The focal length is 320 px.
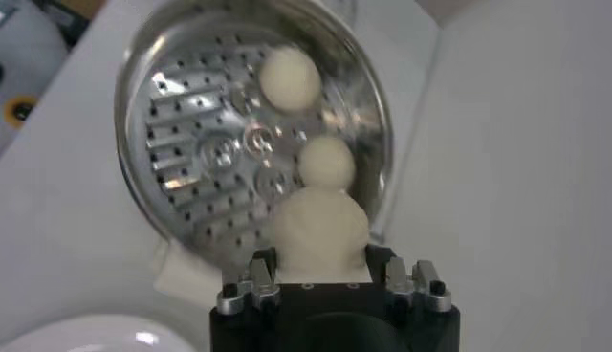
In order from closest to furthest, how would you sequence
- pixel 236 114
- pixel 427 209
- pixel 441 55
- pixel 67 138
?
pixel 236 114, pixel 67 138, pixel 427 209, pixel 441 55

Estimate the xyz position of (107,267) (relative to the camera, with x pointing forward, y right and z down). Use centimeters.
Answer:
(41.7, -26.8, 11.4)

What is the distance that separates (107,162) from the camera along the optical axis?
16.93 inches

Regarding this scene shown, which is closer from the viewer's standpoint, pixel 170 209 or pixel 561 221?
pixel 170 209

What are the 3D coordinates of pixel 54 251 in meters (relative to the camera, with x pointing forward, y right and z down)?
(0.392, -0.319, 0.087)

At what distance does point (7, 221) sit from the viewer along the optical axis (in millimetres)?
374

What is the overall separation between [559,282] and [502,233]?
9.7 cm

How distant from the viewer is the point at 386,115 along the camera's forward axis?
0.407 metres

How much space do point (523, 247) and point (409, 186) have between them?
254mm

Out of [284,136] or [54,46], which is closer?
[284,136]

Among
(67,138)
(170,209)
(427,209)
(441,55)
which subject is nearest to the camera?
(170,209)

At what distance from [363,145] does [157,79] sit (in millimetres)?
259

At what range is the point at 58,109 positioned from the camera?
40.9cm

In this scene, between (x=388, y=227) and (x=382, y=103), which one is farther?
(x=388, y=227)

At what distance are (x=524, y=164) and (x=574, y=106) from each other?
0.343 feet

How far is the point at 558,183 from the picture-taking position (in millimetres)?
436

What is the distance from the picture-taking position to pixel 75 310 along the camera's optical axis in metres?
0.395

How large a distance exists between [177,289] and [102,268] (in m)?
0.203

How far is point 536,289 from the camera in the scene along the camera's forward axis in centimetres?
40.4

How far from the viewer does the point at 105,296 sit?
1.352ft

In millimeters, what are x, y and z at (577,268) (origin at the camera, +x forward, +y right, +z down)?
(381, 328, 106)

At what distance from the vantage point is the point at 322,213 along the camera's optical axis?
0.778 feet

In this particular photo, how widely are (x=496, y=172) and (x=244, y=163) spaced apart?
0.417m
